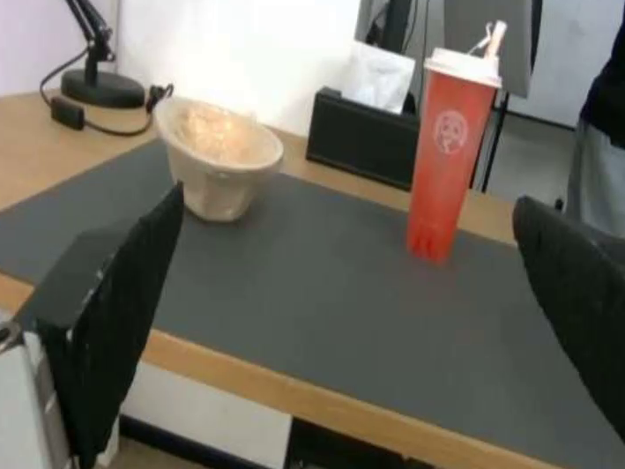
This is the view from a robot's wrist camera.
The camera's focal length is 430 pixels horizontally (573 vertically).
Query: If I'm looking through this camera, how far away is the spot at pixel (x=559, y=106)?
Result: I'd estimate 268.2 cm.
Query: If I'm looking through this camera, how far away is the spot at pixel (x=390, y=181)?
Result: I'd estimate 77.7 cm.
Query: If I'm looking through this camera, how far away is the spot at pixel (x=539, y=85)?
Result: I'd estimate 267.8 cm.
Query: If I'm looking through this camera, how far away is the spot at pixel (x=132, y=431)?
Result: I'd estimate 125.0 cm.
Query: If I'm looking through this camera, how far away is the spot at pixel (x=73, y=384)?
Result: I'd estimate 7.7 cm.
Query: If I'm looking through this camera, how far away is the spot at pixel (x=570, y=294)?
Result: I'd estimate 10.0 cm.
